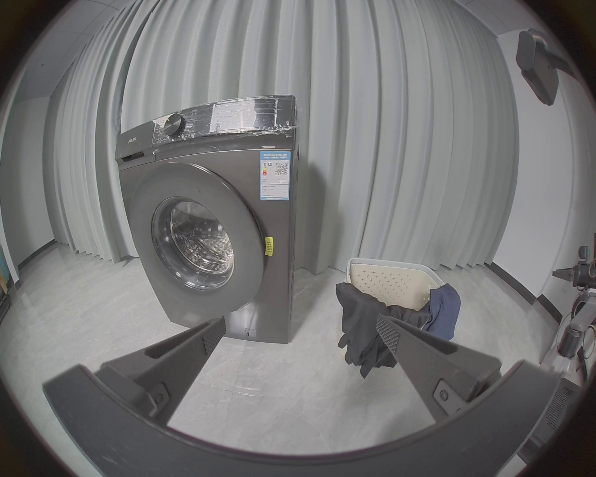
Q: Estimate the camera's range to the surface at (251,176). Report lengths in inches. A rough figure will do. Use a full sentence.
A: The surface at (251,176) has a depth from the camera of 14 in.
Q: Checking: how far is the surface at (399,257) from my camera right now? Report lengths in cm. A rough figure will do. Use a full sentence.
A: From the lens, the surface at (399,257) is about 104 cm away.
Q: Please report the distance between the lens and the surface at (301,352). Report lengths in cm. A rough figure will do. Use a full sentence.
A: The camera sees the surface at (301,352) at a depth of 59 cm.
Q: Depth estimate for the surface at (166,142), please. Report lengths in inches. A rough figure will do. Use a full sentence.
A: The distance from the camera to the surface at (166,142) is 12 in.
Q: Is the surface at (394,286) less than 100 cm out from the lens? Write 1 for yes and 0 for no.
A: 1
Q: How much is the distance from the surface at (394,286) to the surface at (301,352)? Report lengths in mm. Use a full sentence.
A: The distance from the surface at (394,286) to the surface at (301,352) is 505 mm.
